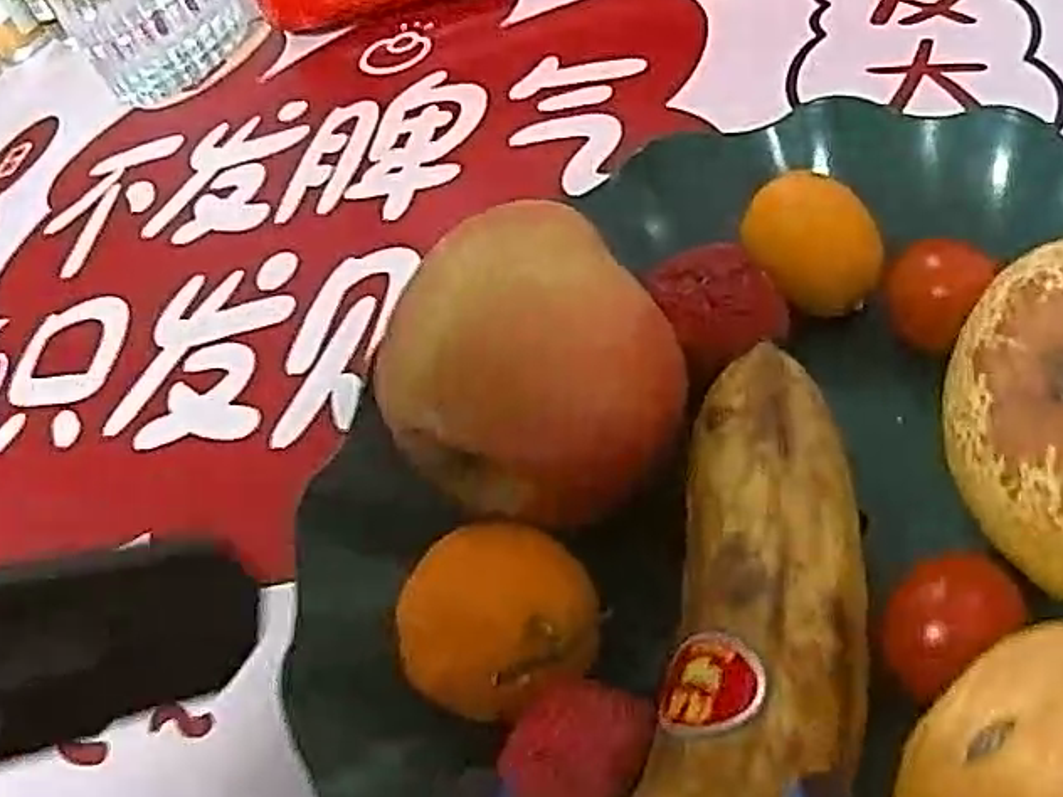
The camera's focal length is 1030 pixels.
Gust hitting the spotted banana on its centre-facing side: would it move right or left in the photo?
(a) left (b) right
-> (b)
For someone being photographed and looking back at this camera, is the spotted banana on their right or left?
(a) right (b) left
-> (b)
